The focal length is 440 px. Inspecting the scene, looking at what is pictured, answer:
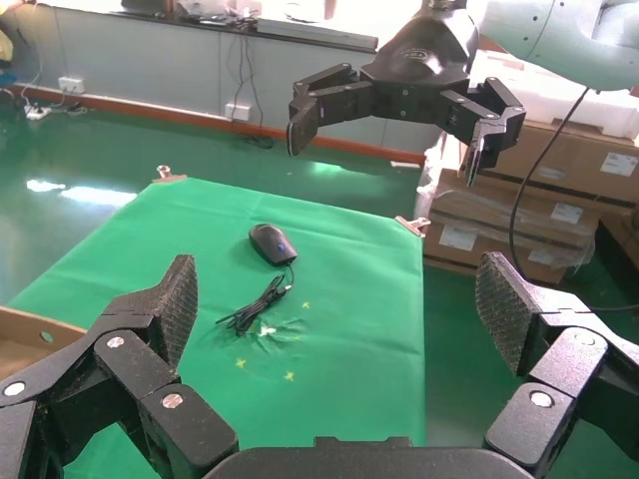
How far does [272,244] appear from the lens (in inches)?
30.29

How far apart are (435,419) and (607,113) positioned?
124.4 centimetres

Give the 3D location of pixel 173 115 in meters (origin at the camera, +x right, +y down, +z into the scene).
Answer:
(-1.124, -0.955, 3.316)

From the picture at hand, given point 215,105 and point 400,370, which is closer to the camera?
point 400,370

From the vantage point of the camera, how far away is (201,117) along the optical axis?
129.36 inches

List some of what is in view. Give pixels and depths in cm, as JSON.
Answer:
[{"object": "mouse", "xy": [272, 243], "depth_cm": 77.2}]

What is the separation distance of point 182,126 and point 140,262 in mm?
2819

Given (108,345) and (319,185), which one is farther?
(319,185)

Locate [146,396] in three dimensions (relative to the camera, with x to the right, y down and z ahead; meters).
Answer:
(-0.035, 0.032, 0.087)

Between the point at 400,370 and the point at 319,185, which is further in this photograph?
the point at 319,185

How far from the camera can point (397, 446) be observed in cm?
7.2

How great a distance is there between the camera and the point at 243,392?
1.739 ft

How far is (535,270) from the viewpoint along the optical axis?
1.86 meters

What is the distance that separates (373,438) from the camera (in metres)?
0.50

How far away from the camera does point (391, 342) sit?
0.63 m

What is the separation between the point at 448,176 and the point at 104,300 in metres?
1.44

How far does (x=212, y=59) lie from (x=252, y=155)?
2.485ft

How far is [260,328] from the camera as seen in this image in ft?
2.04
